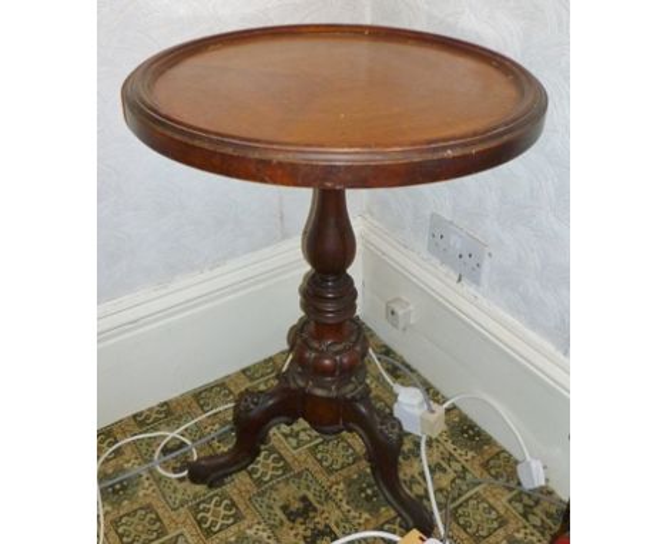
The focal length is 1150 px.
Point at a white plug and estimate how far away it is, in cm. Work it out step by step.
Location: (418, 412)
Opposite edges: (394, 389), (439, 433)
Size in the image = sqrt((439 - 394)^2 + (433 - 389)^2) = 63 px
True size ≈ 10.0 cm
Depth = focal length * true size / size in the image = 1150 * 10.0 / 63 = 182.5 cm
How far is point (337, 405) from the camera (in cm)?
166.1
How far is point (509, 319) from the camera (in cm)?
174.0
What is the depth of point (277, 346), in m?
2.006
